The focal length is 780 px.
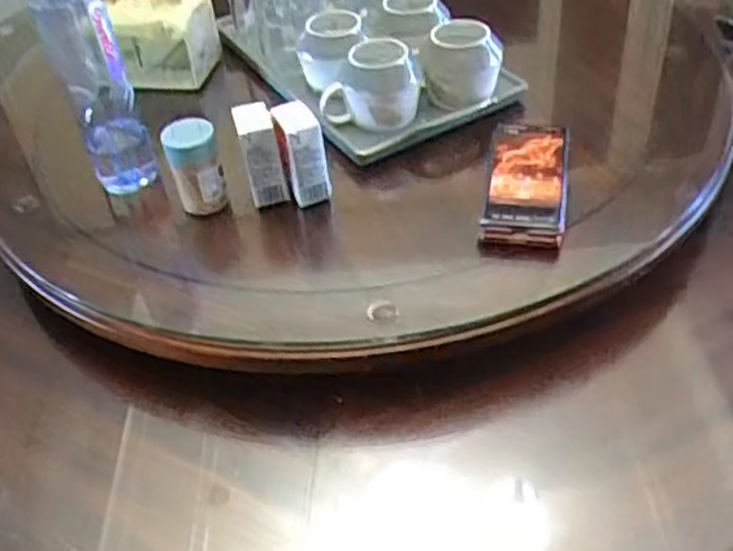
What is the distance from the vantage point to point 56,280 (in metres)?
0.736

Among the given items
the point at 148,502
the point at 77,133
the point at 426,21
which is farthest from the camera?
the point at 426,21

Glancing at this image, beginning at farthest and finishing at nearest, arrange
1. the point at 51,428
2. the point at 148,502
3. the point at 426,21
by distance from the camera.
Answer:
the point at 426,21
the point at 51,428
the point at 148,502

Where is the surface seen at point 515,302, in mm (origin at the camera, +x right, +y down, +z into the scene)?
(125, 22, 657)

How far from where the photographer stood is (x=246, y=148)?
2.384 feet

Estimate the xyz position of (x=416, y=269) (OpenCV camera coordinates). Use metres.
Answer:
(0.059, -0.007, 0.915)

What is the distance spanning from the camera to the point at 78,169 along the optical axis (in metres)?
0.809

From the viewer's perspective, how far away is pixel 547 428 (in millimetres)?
673

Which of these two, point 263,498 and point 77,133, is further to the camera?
point 77,133

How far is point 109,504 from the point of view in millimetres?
632

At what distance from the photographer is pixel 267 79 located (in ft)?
3.084

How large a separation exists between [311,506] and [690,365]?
36.1 centimetres

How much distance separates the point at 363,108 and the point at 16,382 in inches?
17.31

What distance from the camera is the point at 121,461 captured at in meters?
0.660

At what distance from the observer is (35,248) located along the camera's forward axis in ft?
2.478

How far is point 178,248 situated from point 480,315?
31.4 cm

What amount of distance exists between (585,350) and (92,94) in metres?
0.532

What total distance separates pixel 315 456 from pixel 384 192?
318 mm

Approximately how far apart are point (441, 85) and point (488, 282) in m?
0.260

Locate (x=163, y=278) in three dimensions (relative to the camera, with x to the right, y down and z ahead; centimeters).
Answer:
(-18.9, 0.3, 72.5)

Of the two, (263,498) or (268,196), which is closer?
(263,498)

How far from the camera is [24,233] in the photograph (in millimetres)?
767

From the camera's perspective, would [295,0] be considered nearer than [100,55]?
No
